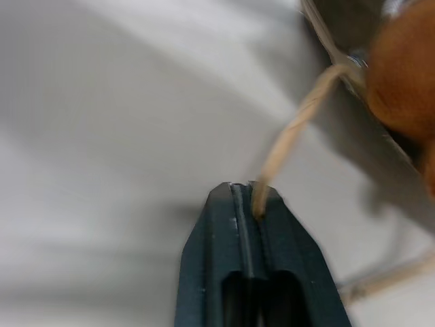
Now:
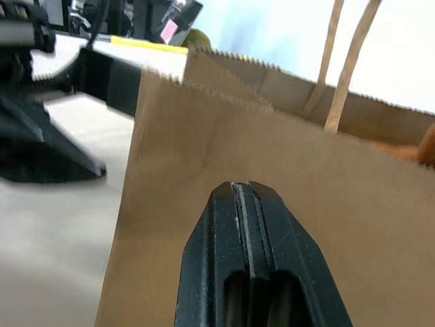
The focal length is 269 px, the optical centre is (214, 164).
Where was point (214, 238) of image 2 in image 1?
on the gripper
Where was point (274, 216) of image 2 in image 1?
on the gripper
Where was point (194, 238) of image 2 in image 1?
on the gripper
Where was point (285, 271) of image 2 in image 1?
on the gripper
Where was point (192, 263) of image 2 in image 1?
on the gripper
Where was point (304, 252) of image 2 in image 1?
on the gripper
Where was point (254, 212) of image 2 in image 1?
on the gripper
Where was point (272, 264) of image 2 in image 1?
on the gripper
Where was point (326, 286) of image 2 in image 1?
on the gripper
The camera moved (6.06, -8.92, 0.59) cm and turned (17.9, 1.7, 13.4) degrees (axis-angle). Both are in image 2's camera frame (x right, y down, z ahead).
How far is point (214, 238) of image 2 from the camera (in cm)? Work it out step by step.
Match in image 1: it moves with the camera, so can't triangulate
Depth ≈ 6.2 cm
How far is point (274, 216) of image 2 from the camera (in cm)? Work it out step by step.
Match in image 1: it moves with the camera, so can't triangulate
Depth ≈ 6.9 cm
